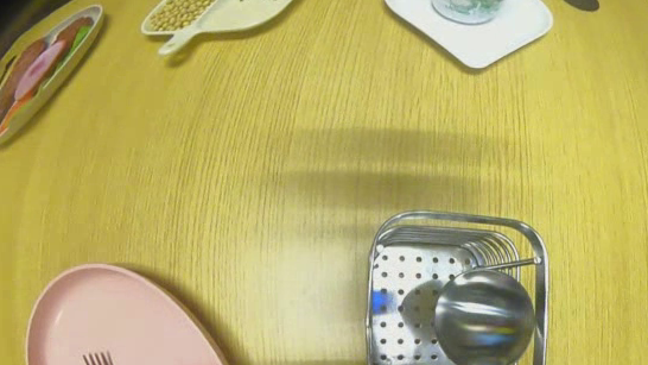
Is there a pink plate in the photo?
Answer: Yes, there is a pink plate in the photo.
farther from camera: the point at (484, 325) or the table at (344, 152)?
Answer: table
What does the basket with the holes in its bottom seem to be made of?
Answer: Shiny metal
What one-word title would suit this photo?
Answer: Tableware
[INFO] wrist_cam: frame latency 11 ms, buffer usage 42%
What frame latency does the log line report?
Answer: The log line reports a frame latency of 11 ms.
